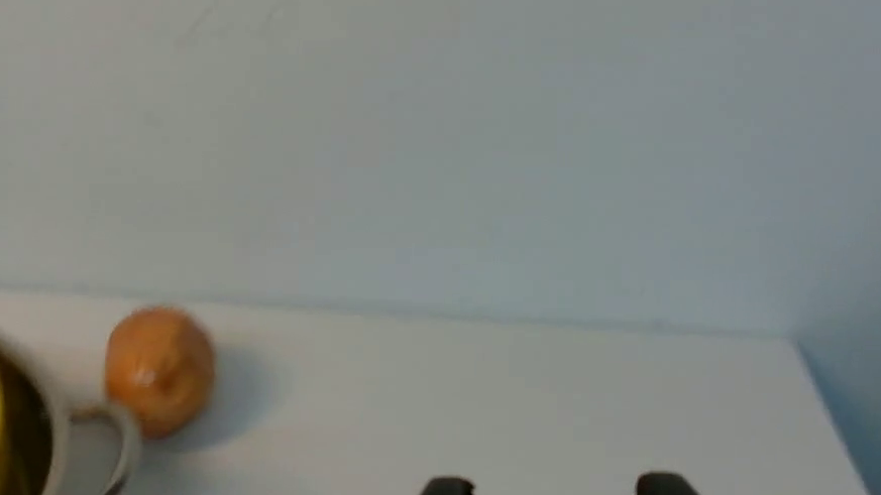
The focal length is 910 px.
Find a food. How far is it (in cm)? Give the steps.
Position in the image: (160, 357)
Edges: (119, 323), (200, 411)
Size in pixels = √((200 - 119)² + (411 - 323)²) = 120 px
True size ≈ 7.4 cm
Distance = focal length × true size / size in pixels = 910 × 7.4 / 120 = 56.1 cm
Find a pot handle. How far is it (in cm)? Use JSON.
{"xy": [111, 415], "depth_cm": 47.3}
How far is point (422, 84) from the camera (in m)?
0.601
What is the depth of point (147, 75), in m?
0.594
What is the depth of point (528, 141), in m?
0.627
